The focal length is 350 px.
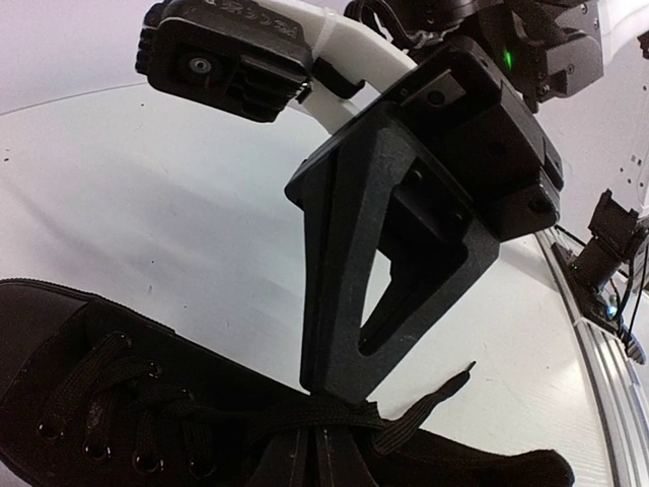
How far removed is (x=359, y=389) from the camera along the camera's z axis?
0.09 m

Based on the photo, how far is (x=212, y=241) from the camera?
0.24 m

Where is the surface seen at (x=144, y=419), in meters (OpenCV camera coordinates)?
(-0.053, 0.057, 0.088)

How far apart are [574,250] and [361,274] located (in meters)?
0.64

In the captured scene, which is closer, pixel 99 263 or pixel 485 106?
pixel 485 106

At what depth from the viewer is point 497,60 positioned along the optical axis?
161 mm

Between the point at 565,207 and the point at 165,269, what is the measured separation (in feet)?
2.17

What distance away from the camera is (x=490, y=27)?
0.498 feet

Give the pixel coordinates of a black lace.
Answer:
[345,416]

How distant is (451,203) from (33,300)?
16.1 cm

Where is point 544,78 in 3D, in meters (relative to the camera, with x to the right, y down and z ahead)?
(0.124, -0.086, 0.146)

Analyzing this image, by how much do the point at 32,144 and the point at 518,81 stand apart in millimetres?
404

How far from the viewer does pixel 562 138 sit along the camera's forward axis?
1.593 feet

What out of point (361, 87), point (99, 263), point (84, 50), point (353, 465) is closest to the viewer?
point (353, 465)

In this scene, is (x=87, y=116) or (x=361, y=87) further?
(x=87, y=116)

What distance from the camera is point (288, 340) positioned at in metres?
0.19

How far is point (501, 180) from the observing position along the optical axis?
0.337ft

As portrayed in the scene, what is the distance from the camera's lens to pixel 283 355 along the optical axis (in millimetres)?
185
